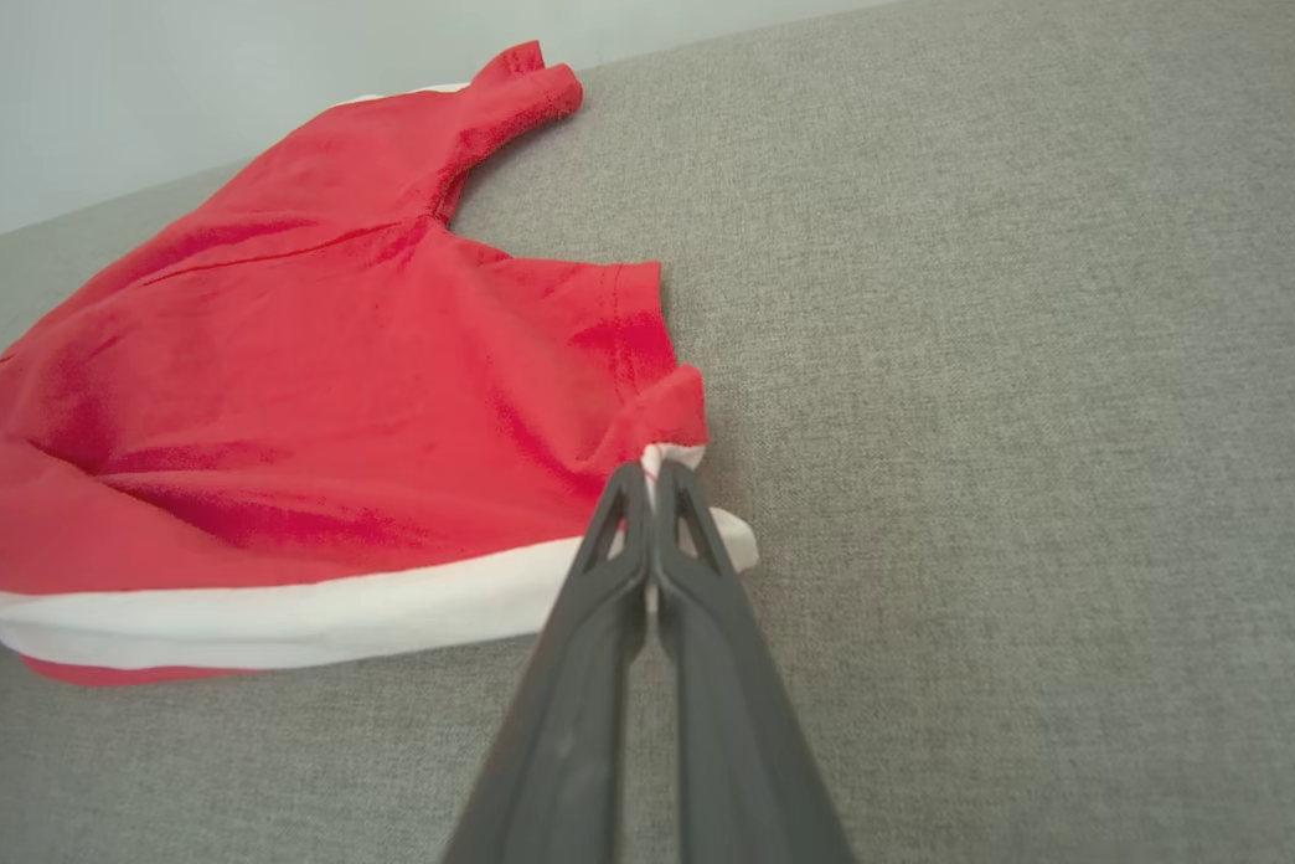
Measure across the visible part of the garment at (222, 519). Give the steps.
Actual span ≈ 19.2 cm
Opposite edges: (28, 661), (576, 263)
Apparent span = √((576 − 28)² + (661 − 263)²) = 677 px
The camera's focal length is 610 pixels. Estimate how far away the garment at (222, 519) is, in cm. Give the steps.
Depth = focal length × actual span / apparent span = 610 × 19.2 / 677 = 17.3 cm
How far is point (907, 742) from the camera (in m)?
0.120
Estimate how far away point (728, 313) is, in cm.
17.9
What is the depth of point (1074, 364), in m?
0.148
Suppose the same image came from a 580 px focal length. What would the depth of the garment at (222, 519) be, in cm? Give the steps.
Depth = focal length × actual span / apparent span = 580 × 19.2 / 677 = 16.4 cm
